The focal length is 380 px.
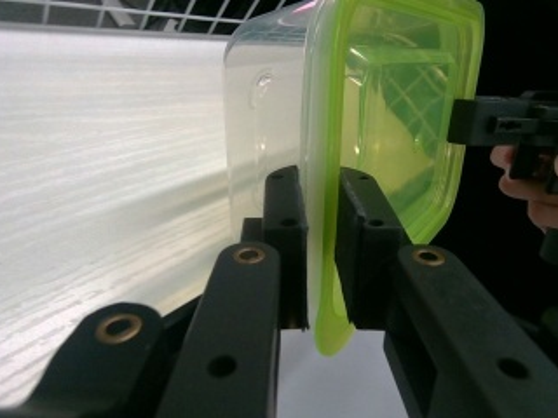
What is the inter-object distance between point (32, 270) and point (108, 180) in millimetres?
111

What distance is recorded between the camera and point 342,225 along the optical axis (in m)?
0.099

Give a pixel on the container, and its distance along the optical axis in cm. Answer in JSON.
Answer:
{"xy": [393, 114], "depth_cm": 19.6}

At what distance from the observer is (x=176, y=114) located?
465mm

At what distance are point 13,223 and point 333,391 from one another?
33.3cm

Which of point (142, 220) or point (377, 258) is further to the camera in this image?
point (142, 220)

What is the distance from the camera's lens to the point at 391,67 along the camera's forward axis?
186 millimetres

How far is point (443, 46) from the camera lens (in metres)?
0.188

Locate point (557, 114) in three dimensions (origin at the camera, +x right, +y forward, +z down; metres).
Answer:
(0.144, 0.189, -0.049)

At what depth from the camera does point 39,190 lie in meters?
0.332

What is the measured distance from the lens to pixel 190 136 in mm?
461

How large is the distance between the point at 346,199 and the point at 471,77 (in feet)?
0.473

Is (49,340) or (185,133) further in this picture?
(185,133)

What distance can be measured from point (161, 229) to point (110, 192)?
59mm

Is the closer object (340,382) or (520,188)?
(520,188)

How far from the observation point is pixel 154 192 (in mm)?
395

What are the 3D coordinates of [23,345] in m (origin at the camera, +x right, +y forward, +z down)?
(-0.180, 0.270, 0.096)

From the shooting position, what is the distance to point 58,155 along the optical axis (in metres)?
0.357
